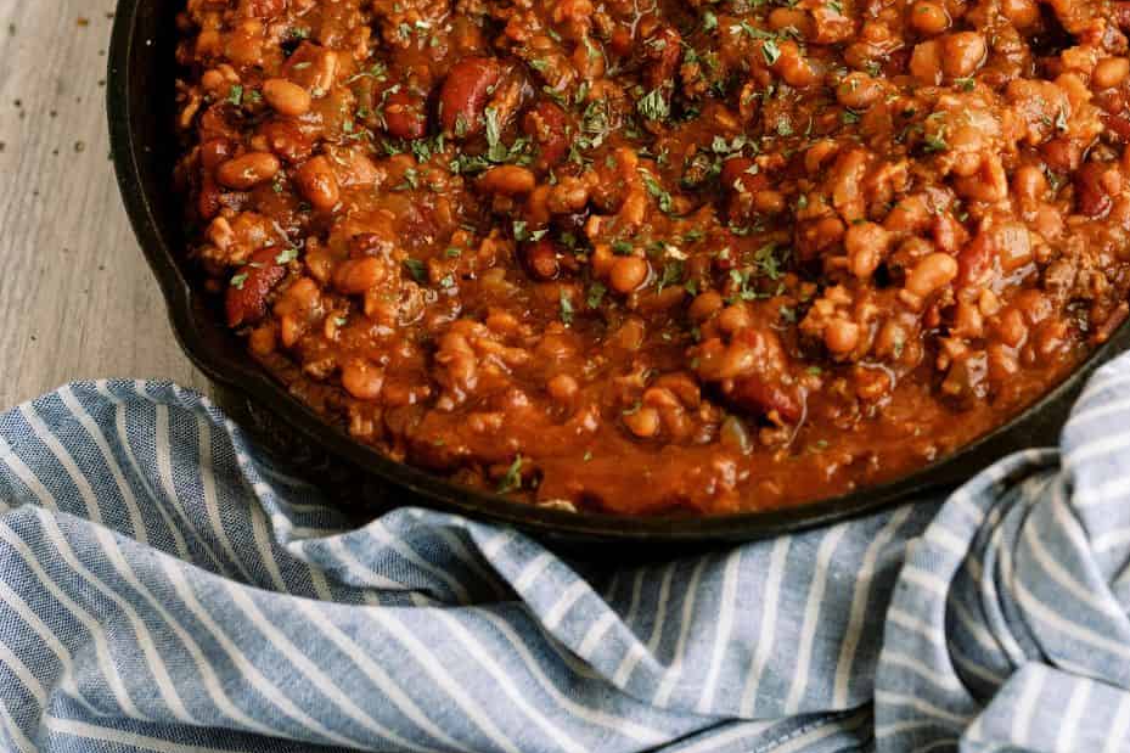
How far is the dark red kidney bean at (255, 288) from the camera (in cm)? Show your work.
Edges: (274, 247), (232, 327)
Actual size ≈ 2.2 cm
Apparent size = sqrt((274 - 232)^2 + (327 - 247)^2) = 90 px
Focal length ≈ 3260 px
Depth = focal length * actual size / apparent size = 3260 * 2.2 / 90 = 79.7 cm
